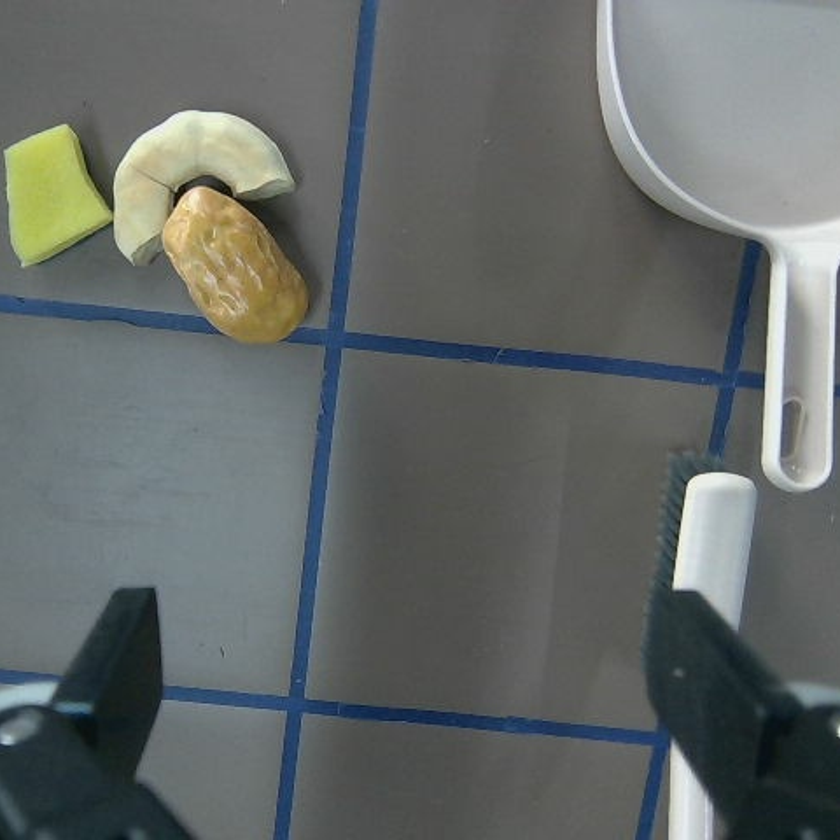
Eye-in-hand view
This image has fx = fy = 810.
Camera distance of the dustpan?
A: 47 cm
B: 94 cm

A: 47 cm

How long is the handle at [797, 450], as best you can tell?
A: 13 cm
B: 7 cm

A: 13 cm

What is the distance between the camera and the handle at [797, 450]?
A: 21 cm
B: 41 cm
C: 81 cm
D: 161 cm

B: 41 cm

